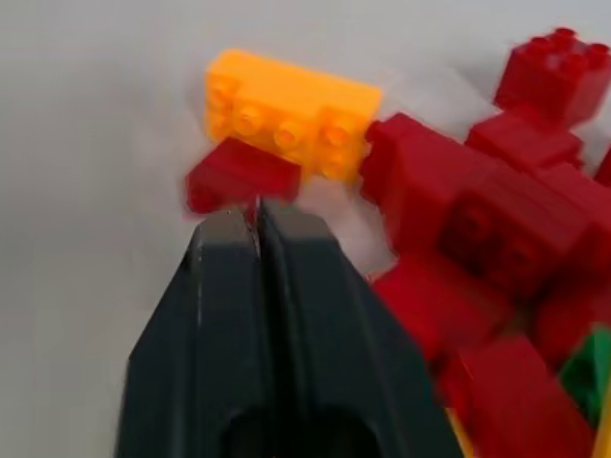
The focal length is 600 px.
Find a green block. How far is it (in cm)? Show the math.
Pixel: (589, 367)
Edges: (577, 404), (596, 328)
Span in pixels = sqrt((596 - 577)^2 + (404 - 328)^2) = 78 px
Actual span: about 1.7 cm
Depth = focal length * actual span / span in pixels = 600 * 1.7 / 78 = 13.1 cm
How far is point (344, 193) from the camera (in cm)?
20.8
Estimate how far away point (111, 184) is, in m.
0.209
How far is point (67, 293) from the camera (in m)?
0.174
